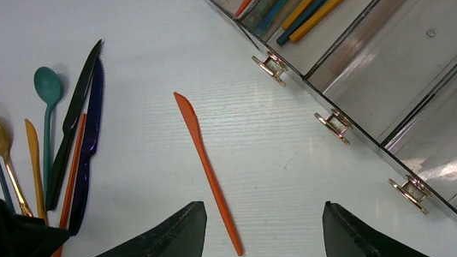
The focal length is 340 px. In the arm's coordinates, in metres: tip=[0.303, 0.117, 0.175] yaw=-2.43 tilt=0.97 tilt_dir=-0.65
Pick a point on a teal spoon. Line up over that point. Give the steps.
Teal spoon: at (47, 82)
Going straight down, the gripper lands at: (320, 199)
Error right in the image ≈ -0.327 m
Error up in the image ≈ 0.142 m
Image right, in the arm's axes = (cos(yaw), sin(yaw)) = (cos(-2.43), sin(-2.43)) = (-0.757, -0.653)
Image up, in the arm's axes = (-sin(yaw), cos(yaw)) = (0.653, -0.757)
Move = error right × image right + error up × image up = -0.327 × (-0.757, -0.653) + 0.142 × (0.653, -0.757) = (0.340, 0.106) m
Target = tip + move = (0.303, 0.117) + (0.340, 0.106) = (0.643, 0.223) m
Distance to move = √(0.340² + 0.106²) = 0.356 m
Lined up to begin with (within 0.02 m)? 0.356 ≥ 0.02, so no
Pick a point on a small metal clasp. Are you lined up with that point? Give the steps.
Small metal clasp: at (414, 191)
Going straight down, the gripper lands at: (320, 199)
Error right in the image ≈ 0.079 m
Error up in the image ≈ 0.007 m
Image right, in the arm's axes = (cos(yaw), sin(yaw)) = (cos(-2.43), sin(-2.43)) = (-0.757, -0.653)
Image up, in the arm's axes = (-sin(yaw), cos(yaw)) = (0.653, -0.757)
Move = error right × image right + error up × image up = 0.079 × (-0.757, -0.653) + 0.007 × (0.653, -0.757) = (-0.055, -0.057) m
Target = tip + move = (0.303, 0.117) + (-0.055, -0.057) = (0.248, 0.060) m
Distance to move = √((-0.055)² + (-0.057)²) = 0.079 m
Lined up (within 0.02 m)? 0.079 ≥ 0.02, so no
